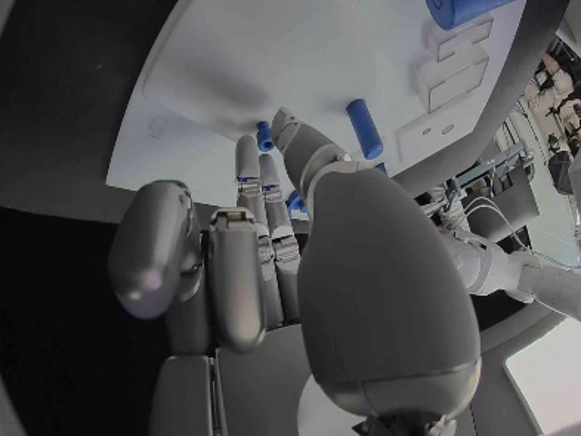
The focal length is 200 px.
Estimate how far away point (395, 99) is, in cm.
17.6
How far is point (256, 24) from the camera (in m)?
0.08
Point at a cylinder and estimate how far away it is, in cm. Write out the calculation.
Pixel: (358, 111)
Edges: (354, 100), (376, 157)
Apparent span = sqrt((376 - 354)**2 + (157 - 100)**2) = 61 px
Physical span ~ 4.3 cm
Depth = focal length * physical span / apparent span = 200 * 4.3 / 61 = 14.1 cm
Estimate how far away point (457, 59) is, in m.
0.12
